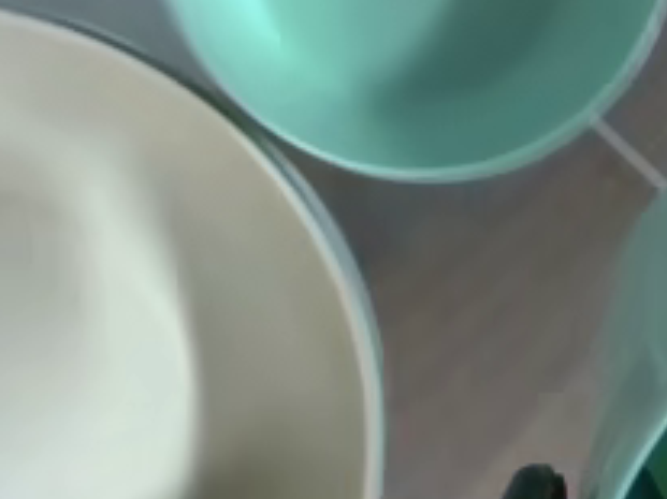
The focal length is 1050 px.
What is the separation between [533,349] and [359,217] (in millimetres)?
68

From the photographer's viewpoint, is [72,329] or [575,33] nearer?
[575,33]

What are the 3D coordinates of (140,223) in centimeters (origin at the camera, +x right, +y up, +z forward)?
(-4.8, 0.7, 29.4)

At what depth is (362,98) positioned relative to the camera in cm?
27.3

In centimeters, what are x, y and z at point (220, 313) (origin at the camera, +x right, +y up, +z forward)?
(-2.8, -1.6, 29.6)

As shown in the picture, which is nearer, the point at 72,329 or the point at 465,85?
the point at 465,85

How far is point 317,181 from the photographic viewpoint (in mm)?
317

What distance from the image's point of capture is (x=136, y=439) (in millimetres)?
306

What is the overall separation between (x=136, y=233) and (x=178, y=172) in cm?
2.8

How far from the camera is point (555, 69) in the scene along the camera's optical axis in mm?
261

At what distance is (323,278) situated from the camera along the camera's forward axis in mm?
262

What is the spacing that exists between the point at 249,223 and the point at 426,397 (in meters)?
0.091

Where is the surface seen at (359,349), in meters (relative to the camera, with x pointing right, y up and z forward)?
(0.007, -0.024, 0.261)

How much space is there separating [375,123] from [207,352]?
0.082m

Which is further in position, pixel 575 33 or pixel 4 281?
pixel 4 281

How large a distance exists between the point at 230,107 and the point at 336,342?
0.062 m

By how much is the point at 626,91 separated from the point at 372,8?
84 mm

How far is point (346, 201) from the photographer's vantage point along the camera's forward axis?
31.8 centimetres

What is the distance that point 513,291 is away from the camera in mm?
323

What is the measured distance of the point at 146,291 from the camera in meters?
0.301

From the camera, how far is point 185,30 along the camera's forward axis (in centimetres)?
25.4
